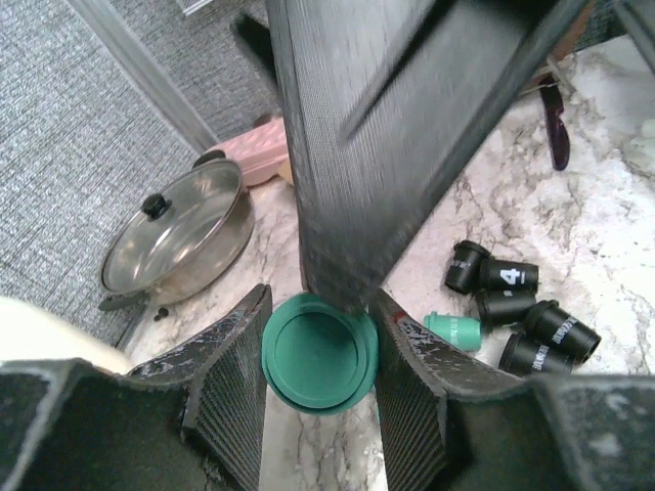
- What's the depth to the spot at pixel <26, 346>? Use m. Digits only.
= 0.417
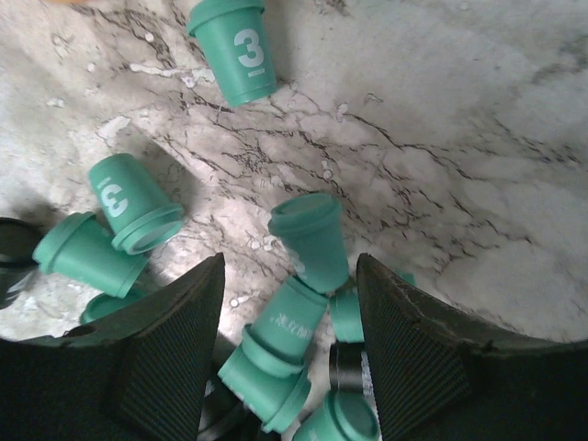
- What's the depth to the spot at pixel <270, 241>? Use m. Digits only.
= 0.197
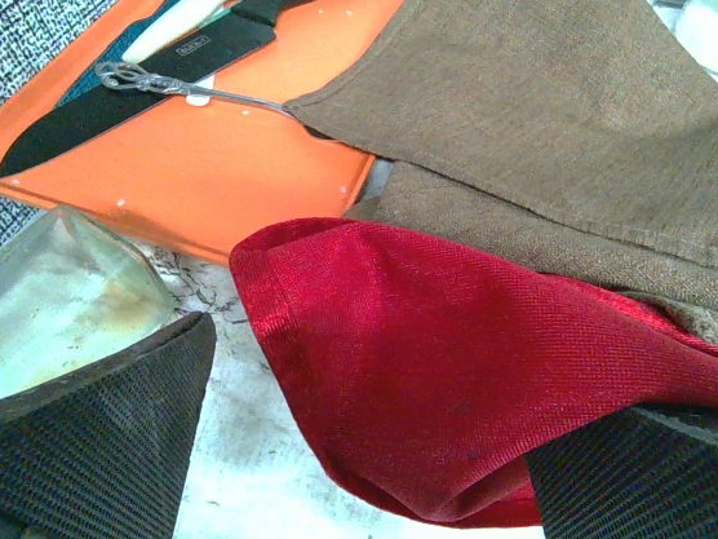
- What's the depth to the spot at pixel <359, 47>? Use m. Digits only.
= 0.348
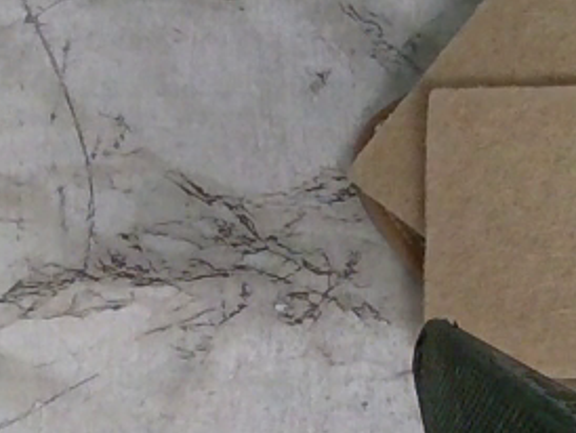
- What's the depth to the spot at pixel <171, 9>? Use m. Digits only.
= 0.334
